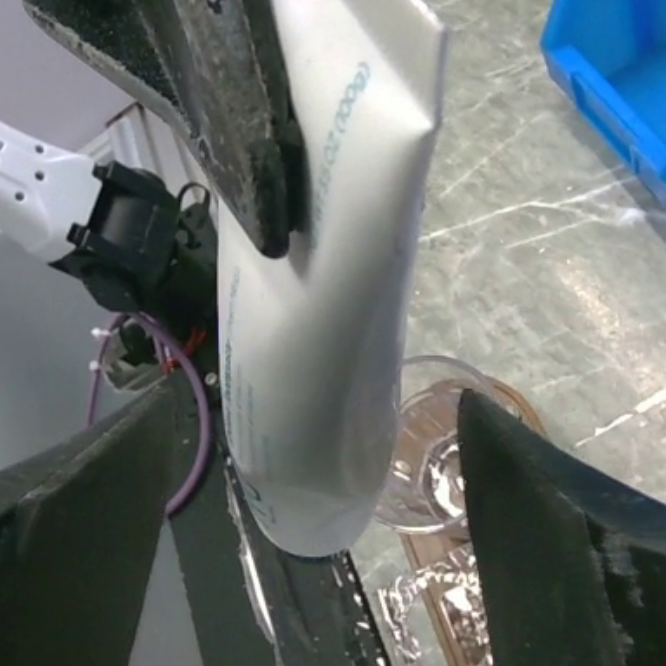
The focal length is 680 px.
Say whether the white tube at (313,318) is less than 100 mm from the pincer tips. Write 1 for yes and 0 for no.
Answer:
1
